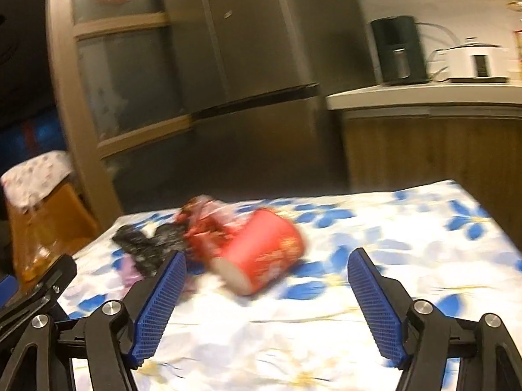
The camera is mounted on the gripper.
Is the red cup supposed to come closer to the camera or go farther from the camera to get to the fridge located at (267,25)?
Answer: Farther.
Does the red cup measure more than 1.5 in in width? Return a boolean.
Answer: True
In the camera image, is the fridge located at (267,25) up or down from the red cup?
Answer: Up.
